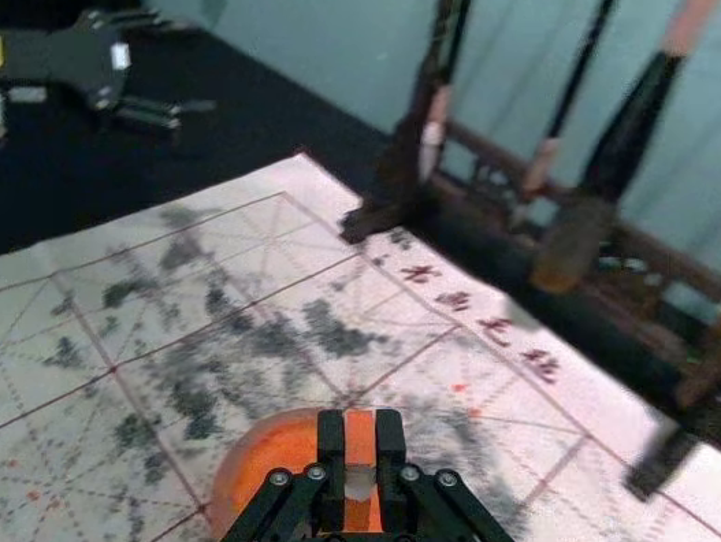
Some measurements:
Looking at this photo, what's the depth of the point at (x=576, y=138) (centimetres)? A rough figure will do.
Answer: 43 centimetres.
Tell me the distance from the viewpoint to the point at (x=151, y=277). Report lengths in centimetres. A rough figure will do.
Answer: 37 centimetres.
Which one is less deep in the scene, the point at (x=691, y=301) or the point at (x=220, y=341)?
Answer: The point at (x=220, y=341).
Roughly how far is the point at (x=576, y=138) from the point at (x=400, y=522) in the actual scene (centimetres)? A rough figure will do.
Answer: 37 centimetres.
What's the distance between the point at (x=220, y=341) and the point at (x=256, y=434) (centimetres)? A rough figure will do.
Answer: 8 centimetres.
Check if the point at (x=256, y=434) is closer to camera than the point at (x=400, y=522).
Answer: No.
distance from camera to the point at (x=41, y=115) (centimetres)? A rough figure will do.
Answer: 52 centimetres.
